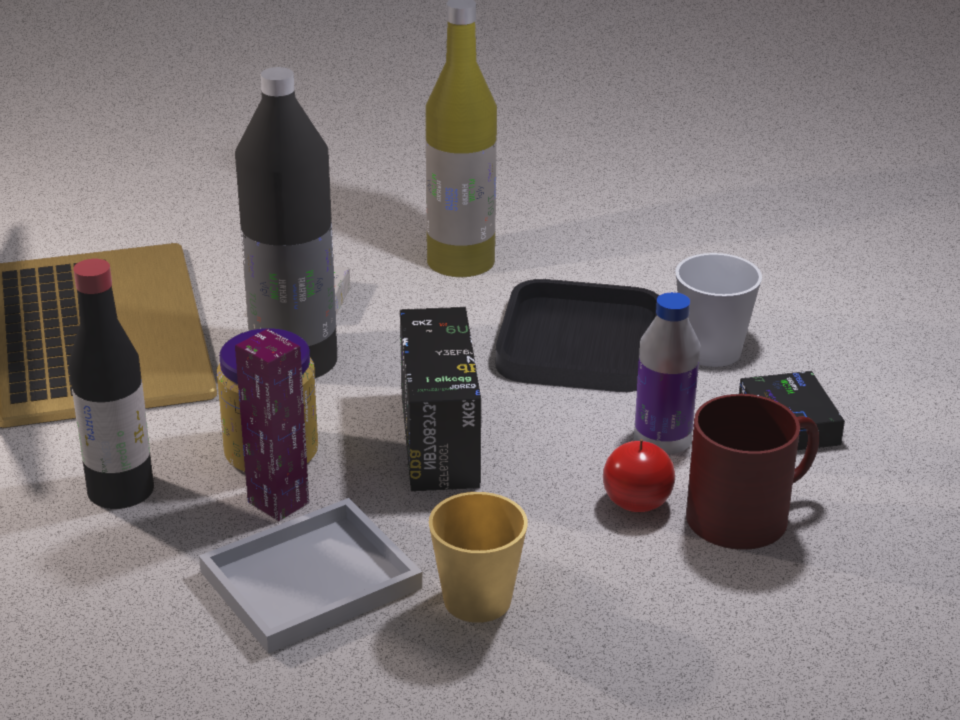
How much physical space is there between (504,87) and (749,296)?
2.413 ft

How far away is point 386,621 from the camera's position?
1424 mm

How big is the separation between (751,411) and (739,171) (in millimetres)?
660

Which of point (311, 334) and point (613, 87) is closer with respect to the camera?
point (311, 334)

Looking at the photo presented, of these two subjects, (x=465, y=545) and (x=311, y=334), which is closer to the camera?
(x=465, y=545)

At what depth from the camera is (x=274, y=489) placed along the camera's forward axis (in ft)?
4.975

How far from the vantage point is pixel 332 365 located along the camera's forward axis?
174.3cm

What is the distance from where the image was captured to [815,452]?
154.4 cm

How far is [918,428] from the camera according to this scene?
166.3cm

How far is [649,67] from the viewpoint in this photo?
2.394 metres

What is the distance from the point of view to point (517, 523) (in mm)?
1421

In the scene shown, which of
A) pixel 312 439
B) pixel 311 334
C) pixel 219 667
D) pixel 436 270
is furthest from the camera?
pixel 436 270

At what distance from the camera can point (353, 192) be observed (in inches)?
81.52

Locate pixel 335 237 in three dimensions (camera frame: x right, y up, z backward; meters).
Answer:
(-0.165, 0.140, -1.976)

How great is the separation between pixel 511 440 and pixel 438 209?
33.5 cm

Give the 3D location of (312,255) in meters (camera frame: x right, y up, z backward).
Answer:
(-0.160, 0.100, -1.656)

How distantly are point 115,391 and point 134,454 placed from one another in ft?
0.234
